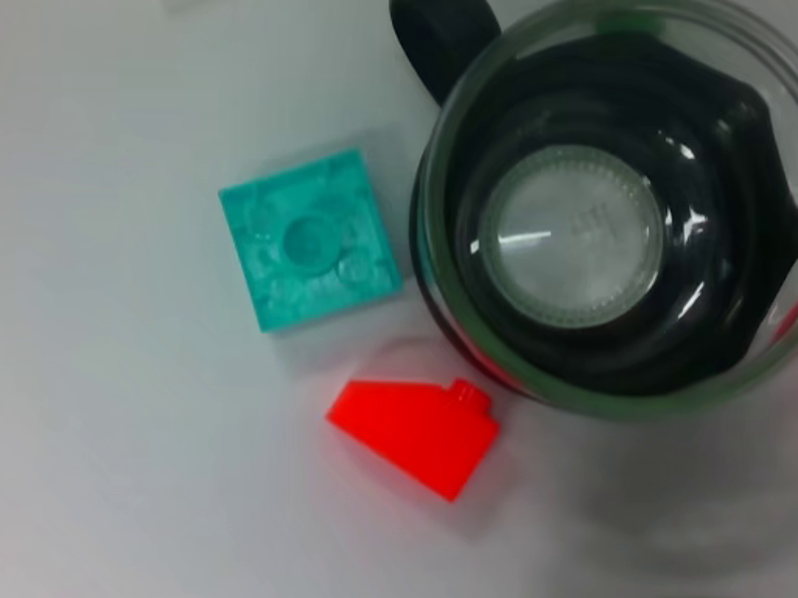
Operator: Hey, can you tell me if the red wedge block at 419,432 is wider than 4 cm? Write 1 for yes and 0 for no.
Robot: 0
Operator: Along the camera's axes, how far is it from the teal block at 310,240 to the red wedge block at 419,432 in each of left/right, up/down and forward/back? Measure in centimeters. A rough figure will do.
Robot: right 2 cm, then down 4 cm, then back 0 cm
